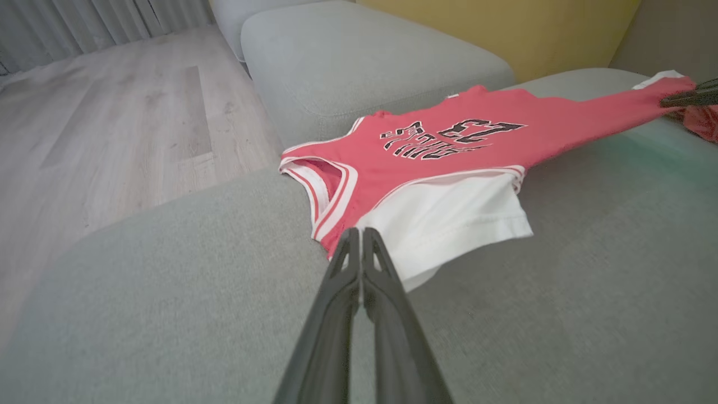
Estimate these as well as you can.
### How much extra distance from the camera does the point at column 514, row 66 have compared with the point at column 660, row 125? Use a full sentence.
Relative to the camera, the point at column 514, row 66 is deeper than the point at column 660, row 125 by 36.2 cm.

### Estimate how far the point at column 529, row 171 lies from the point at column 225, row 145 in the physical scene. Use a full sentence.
distance from the point at column 225, row 145 to the point at column 529, row 171 is roughly 111.1 cm

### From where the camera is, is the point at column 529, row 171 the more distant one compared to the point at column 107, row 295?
Yep.

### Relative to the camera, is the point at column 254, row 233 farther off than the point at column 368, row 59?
Nope.

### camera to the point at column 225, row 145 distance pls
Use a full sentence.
The point at column 225, row 145 lies at roughly 110.5 cm from the camera.

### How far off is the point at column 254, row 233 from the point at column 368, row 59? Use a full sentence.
Measured point to point, the point at column 368, row 59 and the point at column 254, row 233 are 54.7 cm apart.

